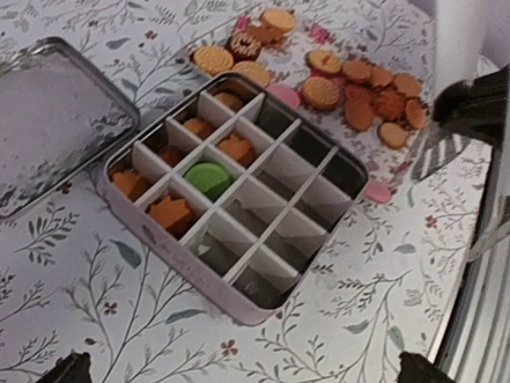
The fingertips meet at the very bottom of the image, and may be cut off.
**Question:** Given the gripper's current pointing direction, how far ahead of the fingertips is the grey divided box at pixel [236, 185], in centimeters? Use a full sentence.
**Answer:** Along where the gripper points, the separation between its tips and the grey divided box at pixel [236, 185] is 23.2 cm.

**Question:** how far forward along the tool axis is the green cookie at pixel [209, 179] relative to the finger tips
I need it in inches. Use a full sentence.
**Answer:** The green cookie at pixel [209, 179] lies ahead of the gripper tips, along the gripper axis, by 9.7 in.

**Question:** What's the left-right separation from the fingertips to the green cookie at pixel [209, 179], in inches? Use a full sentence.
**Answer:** Taken left-right from the claw, the green cookie at pixel [209, 179] is located 1.2 in left.

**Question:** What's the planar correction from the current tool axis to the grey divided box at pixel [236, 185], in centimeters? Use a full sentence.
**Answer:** The alignment correction needed for the grey divided box at pixel [236, 185] in the gripper's frame is 0.7 cm left and 5.8 cm down.

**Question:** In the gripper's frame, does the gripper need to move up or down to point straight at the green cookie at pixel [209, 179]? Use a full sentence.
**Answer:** In the gripper's own frame, the vertical direction toward the green cookie at pixel [209, 179] is down.

